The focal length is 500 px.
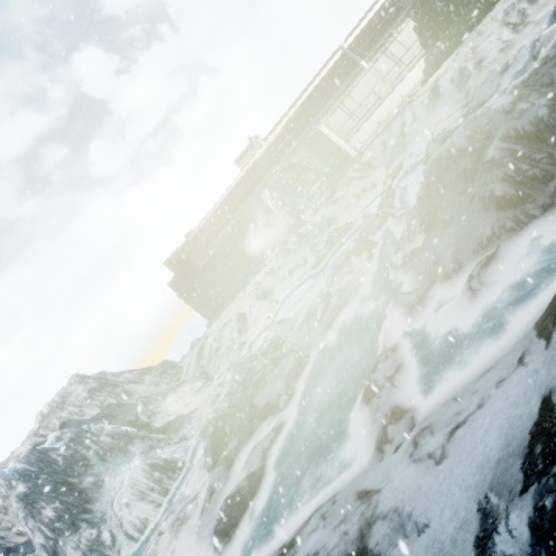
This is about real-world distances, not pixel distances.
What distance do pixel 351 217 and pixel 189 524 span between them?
14.3m

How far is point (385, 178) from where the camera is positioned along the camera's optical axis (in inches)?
897

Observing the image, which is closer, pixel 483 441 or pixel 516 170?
pixel 483 441

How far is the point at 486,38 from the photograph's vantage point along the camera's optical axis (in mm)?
21904

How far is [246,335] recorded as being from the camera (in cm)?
2452

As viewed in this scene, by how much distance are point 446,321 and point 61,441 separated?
2172 cm

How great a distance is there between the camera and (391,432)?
9.43 meters

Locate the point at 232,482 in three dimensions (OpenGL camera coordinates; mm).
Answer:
(-1299, -5411, -14560)

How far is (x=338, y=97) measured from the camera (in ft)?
87.9

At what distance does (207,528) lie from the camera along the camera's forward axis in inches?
543

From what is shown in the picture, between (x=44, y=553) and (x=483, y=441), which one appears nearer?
(x=483, y=441)

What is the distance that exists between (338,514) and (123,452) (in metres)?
16.9

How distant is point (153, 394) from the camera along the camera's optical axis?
2843 centimetres

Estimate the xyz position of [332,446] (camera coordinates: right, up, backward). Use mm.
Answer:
(1133, -3540, -11700)

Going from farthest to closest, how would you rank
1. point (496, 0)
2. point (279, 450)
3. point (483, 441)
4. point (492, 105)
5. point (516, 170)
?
point (496, 0) → point (279, 450) → point (492, 105) → point (516, 170) → point (483, 441)

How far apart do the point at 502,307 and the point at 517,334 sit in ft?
4.08

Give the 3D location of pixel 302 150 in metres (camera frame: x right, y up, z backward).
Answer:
(1.38, 7.32, -27.52)

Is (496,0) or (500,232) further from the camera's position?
(496,0)

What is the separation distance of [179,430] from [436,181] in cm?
1656

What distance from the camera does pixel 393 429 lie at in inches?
372

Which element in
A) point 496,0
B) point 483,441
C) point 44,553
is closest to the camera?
point 483,441

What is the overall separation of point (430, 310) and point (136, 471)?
44.3 ft

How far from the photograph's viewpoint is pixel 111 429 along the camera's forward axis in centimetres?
2435
